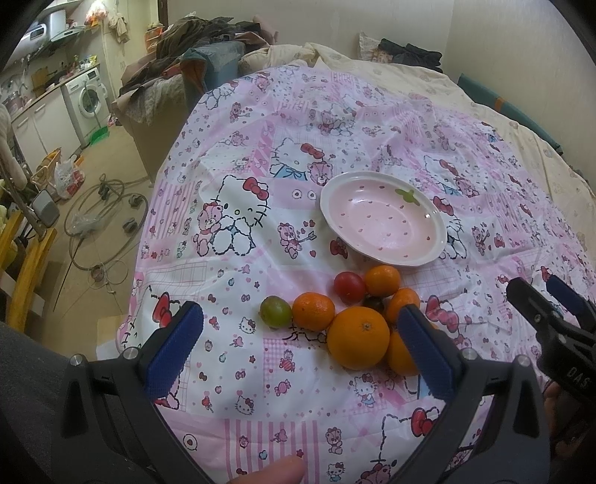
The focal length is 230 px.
the red tomato at x=348, y=285 distance from viewpoint - 244 mm
the biggest orange at x=358, y=331 observed depth - 191 mm
the red tomato at x=348, y=285 measured width - 32 mm
